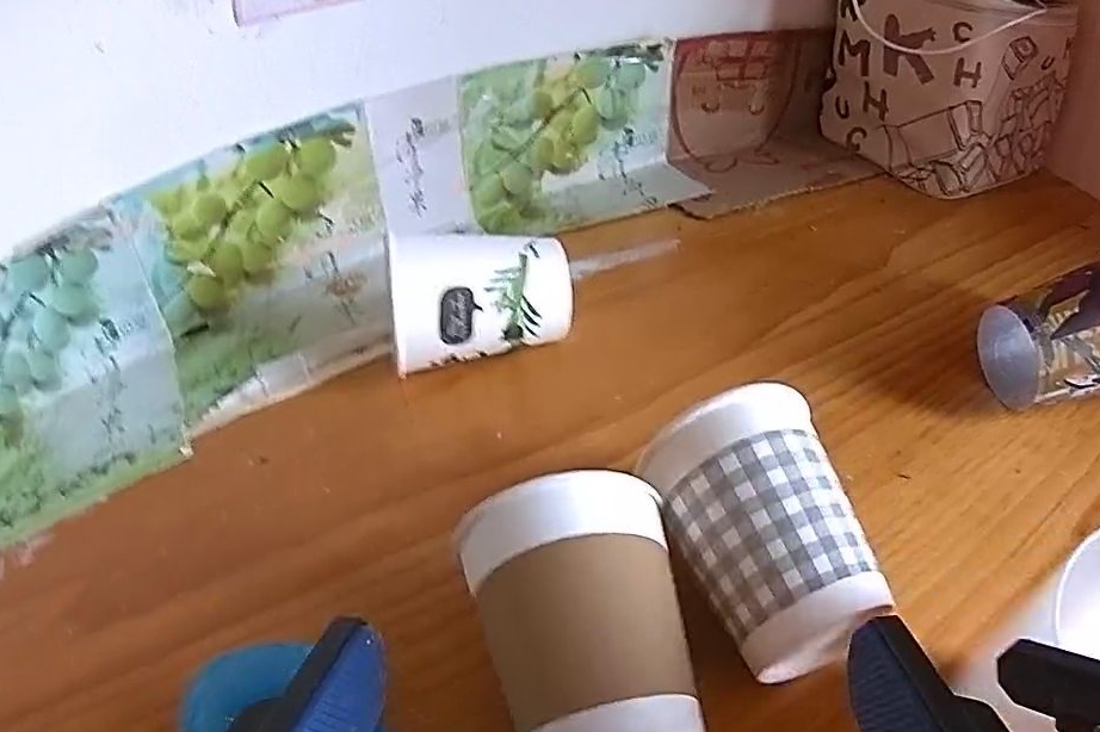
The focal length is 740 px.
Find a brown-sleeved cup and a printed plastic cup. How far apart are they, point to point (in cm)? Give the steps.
Brown-sleeved cup: at (563, 560), depth ≈ 20.8 cm
Printed plastic cup: at (762, 522), depth ≈ 22.3 cm
Offset across the image ≈ 6.1 cm
Depth offset = 22.3 - 20.8 = 1.5 cm
Distance = √(offset across the image² + depth offset²) = √(6.1² + 1.5²) = 6.3 cm
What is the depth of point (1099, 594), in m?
0.164
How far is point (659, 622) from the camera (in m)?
0.204
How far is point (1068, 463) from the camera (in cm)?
31.3
